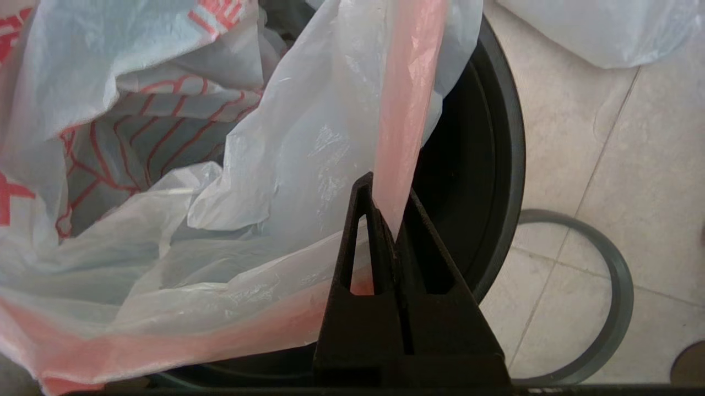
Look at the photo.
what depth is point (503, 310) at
around 46.5 centimetres

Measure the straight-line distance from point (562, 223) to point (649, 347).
around 23.0 centimetres

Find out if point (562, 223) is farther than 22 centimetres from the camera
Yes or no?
yes

